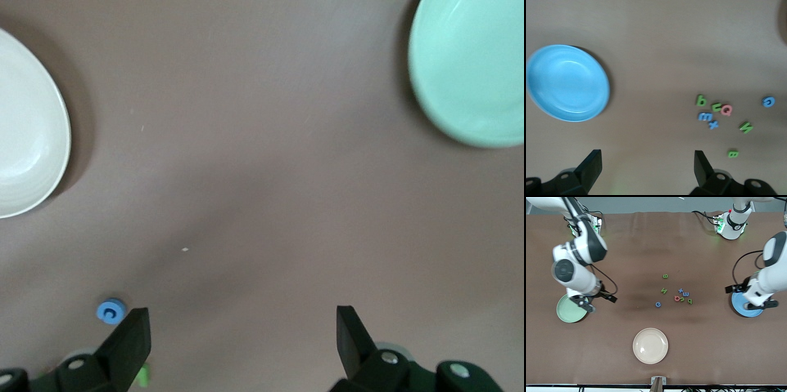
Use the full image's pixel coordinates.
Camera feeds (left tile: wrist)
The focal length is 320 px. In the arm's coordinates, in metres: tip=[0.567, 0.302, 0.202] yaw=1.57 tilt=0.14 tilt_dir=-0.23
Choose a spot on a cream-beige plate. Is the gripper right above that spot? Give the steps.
Cream-beige plate: pixel (26, 138)
Spot straight below the gripper: (257, 206)
Error right in the image ≈ -0.244 m
Error up in the image ≈ 0.080 m
Image right, in the arm's axes = (cos(yaw), sin(yaw)) = (cos(1.57), sin(1.57)) = (0.001, 1.000)
Image up, in the arm's axes = (-sin(yaw), cos(yaw)) = (-1.000, 0.001)
Move = error right × image right + error up × image up = -0.244 × (0.001, 1.000) + 0.080 × (-1.000, 0.001) = (-0.080, -0.244) m
Target = tip + move = (0.567, 0.302) + (-0.080, -0.244) = (0.487, 0.058) m
Length of the move = √((-0.080)² + (-0.244)²) = 0.257 m
Lined up (within 0.02 m)? 0.257 ≥ 0.02, so no
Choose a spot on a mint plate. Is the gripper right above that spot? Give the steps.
Mint plate: pixel (475, 74)
Spot straight below the gripper: (257, 206)
Error right in the image ≈ 0.225 m
Error up in the image ≈ 0.140 m
Image right, in the arm's axes = (cos(yaw), sin(yaw)) = (cos(1.57), sin(1.57)) = (0.001, 1.000)
Image up, in the arm's axes = (-sin(yaw), cos(yaw)) = (-1.000, 0.001)
Move = error right × image right + error up × image up = 0.225 × (0.001, 1.000) + 0.140 × (-1.000, 0.001) = (-0.140, 0.225) m
Target = tip + move = (0.567, 0.302) + (-0.140, 0.225) = (0.427, 0.527) m
Length of the move = √((-0.140)² + 0.225²) = 0.265 m
Lined up (within 0.02 m)? 0.265 ≥ 0.02, so no
